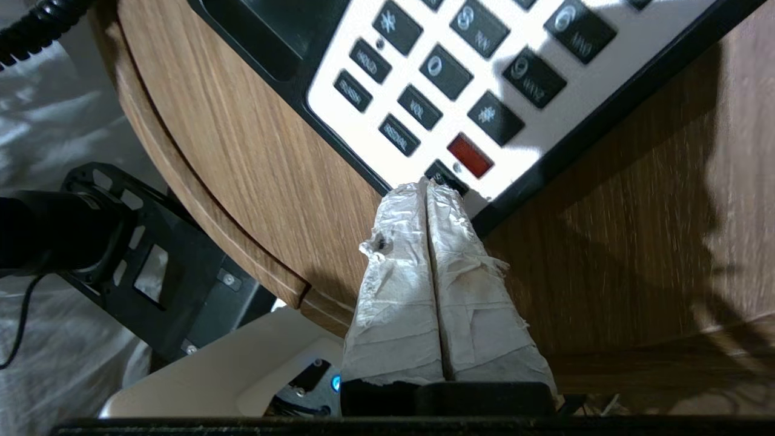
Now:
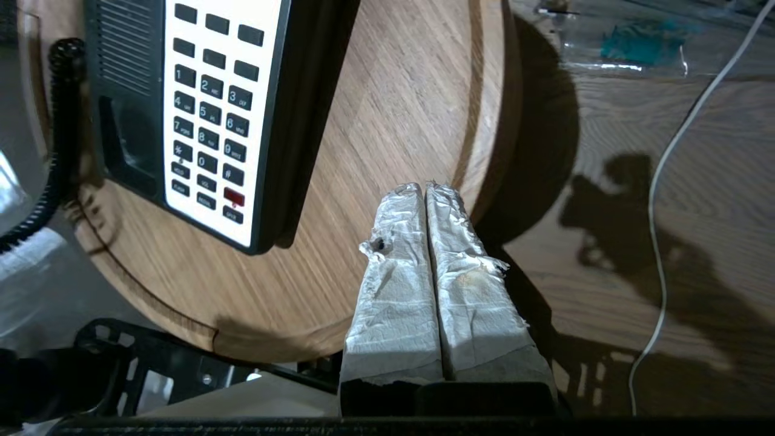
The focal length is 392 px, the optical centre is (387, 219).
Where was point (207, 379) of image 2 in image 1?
[229, 279]
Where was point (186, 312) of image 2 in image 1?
[266, 245]
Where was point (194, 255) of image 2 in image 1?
[306, 174]
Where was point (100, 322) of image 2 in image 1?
[98, 167]
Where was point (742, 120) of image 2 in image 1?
out of view
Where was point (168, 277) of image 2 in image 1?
[250, 187]
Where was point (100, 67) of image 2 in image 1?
out of view
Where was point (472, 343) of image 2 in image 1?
on the gripper
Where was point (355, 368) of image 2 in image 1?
on the gripper
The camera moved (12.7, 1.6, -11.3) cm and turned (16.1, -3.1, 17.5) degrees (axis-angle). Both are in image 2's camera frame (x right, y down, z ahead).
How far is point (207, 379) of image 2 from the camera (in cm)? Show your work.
Same point in image 1: (229, 279)
Lens distortion: small
Without the rotation = (229, 279) rotated by (-16.1, 3.1, -17.5) degrees = (283, 444)
Parallax in x = 283 - 207 = 76 px
Pixels from centre = 283 - 387 = -104 px
Depth = (focal length × move right - pixels from centre × move ahead) / parallax = (392 × 12.7 - (-104) × (-11.3)) / 76 = (4978.4 - 1175.2) / 76 = 3803.2 / 76 = 50.0 cm
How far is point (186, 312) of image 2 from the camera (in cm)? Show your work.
Same point in image 1: (266, 245)
Lens distortion: small
Without the rotation = (266, 245) rotated by (-16.1, 3.1, -17.5) degrees = (312, 393)
Parallax in x = 312 - 186 = 126 px
Pixels from centre = 312 - 387 = -75 px
Depth = (focal length × move right - pixels from centre × move ahead) / parallax = (392 × 12.7 - (-75) × (-11.3)) / 126 = (4978.4 - 847.5) / 126 = 4130.9 / 126 = 32.8 cm
